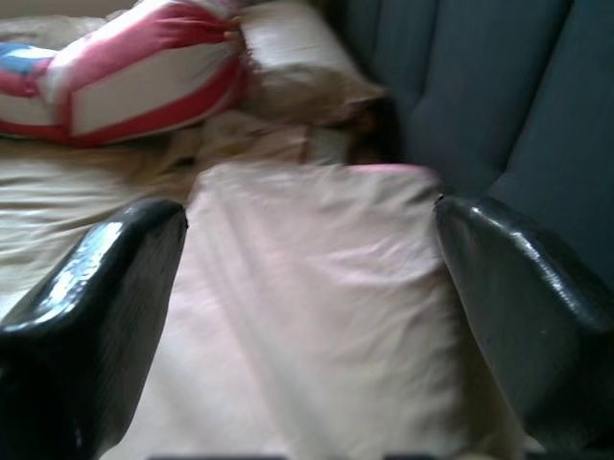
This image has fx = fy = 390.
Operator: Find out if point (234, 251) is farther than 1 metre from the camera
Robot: No
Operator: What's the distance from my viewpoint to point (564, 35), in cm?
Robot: About 35.7 centimetres from the camera.
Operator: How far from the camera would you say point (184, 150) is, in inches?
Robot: It's 30.1 inches away.
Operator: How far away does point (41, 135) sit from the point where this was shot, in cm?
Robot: Looks like 81.4 centimetres.
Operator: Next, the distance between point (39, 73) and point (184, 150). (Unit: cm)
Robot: Around 33.2 centimetres, point to point.
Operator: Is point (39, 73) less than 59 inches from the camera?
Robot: Yes
